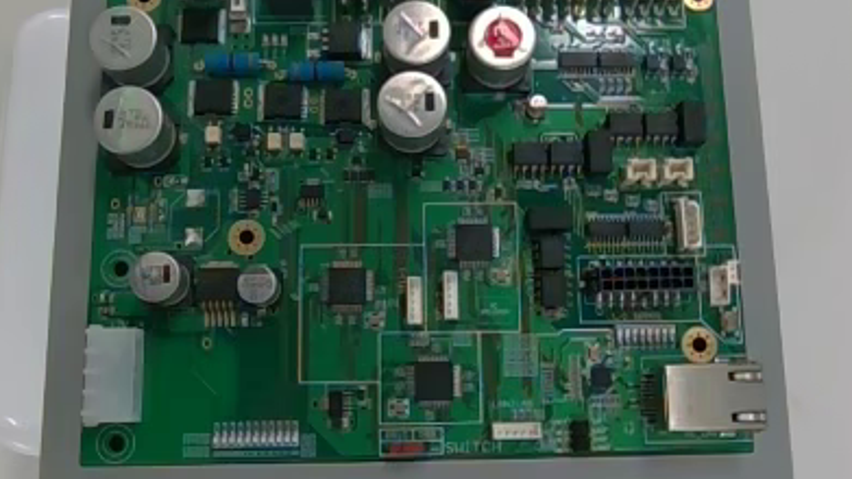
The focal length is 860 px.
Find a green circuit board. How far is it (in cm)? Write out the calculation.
Pixel: (476, 292)
Edges: (95, 213), (731, 197)
Size in pixels = √((731 − 95)² + (213 − 197)²) = 636 px
Actual size ≈ 16.7 cm
Depth = focal length × actual size / size in pixels = 860 × 16.7 / 636 = 22.6 cm
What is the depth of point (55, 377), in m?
0.21
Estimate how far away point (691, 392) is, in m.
0.21
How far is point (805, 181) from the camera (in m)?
0.39
